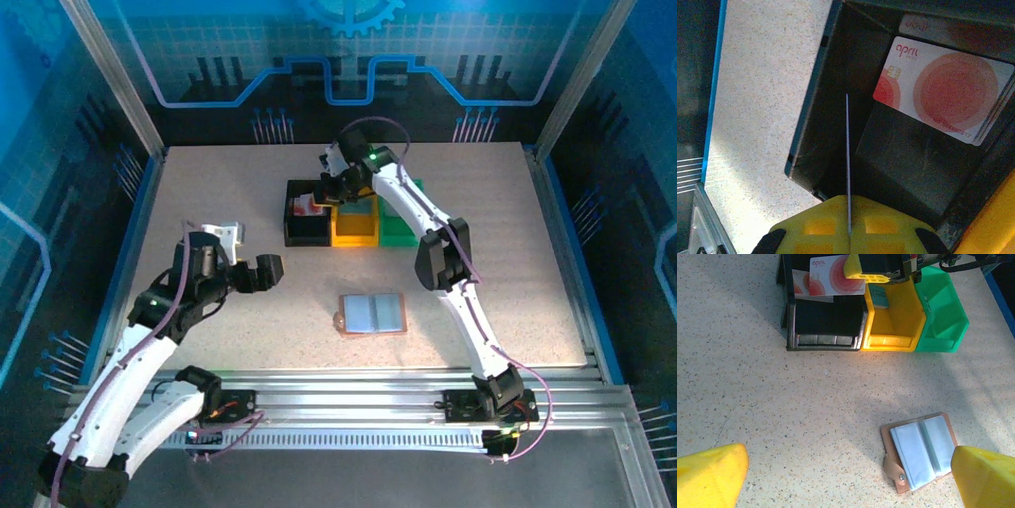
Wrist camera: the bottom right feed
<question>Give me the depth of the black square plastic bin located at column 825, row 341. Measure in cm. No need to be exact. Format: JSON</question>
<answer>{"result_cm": 32}</answer>
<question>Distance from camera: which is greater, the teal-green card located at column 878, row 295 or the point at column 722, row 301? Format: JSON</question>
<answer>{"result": "teal-green card located at column 878, row 295"}</answer>
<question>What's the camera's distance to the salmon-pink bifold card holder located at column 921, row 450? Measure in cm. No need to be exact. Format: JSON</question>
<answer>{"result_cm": 35}</answer>
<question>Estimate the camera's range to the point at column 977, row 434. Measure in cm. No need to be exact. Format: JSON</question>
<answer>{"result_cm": 43}</answer>
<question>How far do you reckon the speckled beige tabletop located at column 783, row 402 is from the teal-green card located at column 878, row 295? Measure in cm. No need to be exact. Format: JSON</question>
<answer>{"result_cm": 30}</answer>
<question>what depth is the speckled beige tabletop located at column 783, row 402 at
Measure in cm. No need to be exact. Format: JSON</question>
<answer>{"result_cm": 30}</answer>
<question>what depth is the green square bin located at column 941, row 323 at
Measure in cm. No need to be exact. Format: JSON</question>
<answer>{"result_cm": 46}</answer>
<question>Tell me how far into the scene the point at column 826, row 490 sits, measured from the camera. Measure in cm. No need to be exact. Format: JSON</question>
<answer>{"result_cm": 28}</answer>
